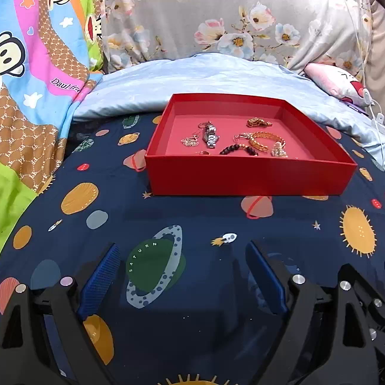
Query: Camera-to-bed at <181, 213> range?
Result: 17.1 cm
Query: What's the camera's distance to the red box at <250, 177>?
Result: 16.7 cm
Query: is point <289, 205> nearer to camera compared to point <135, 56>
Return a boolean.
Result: true
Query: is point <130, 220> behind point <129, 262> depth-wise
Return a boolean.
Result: true
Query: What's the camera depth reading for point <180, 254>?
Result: 14.1 cm
